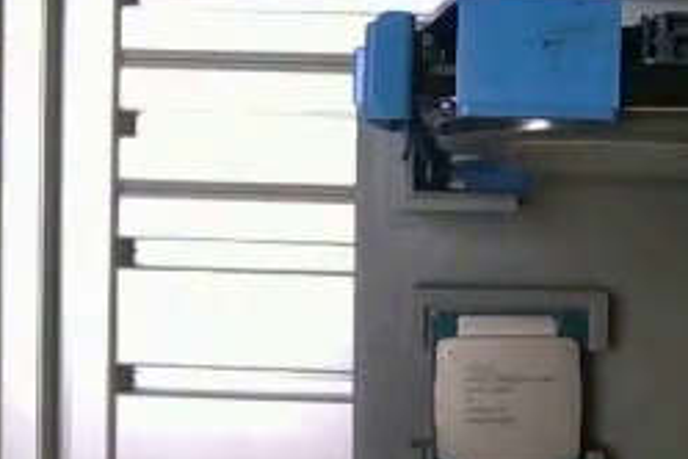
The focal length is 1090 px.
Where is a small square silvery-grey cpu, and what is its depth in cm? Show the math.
Position in the image: (507, 399)
Endpoints: (435, 409), (578, 409)
Span in pixels = 578 - 435 = 143 px
Real span ~ 4.2 cm
Depth = focal length * real span / span in pixels = 1090 * 4.2 / 143 = 32.0 cm
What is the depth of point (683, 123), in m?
0.181
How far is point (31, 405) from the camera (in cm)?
34.0
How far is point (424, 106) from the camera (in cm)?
18.6
